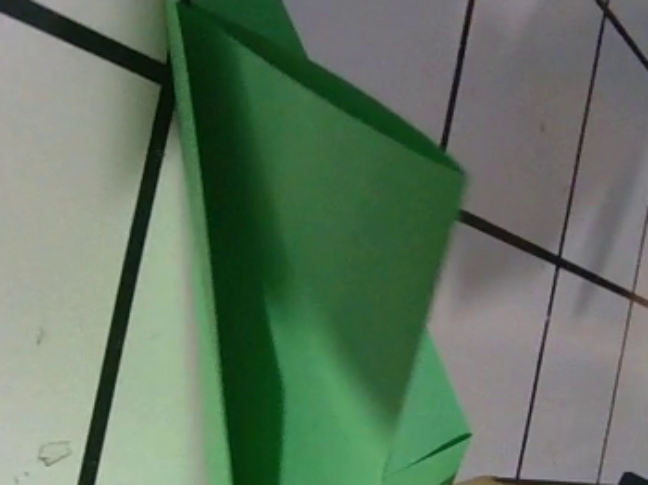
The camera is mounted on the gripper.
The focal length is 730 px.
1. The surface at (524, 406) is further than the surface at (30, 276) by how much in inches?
Just about 7 inches.
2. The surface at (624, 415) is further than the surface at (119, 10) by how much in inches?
Just about 10 inches.
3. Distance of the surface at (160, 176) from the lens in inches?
Depth: 5 inches.
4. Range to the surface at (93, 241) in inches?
5 inches, roughly.
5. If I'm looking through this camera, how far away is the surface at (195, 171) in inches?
It's roughly 5 inches from the lens.
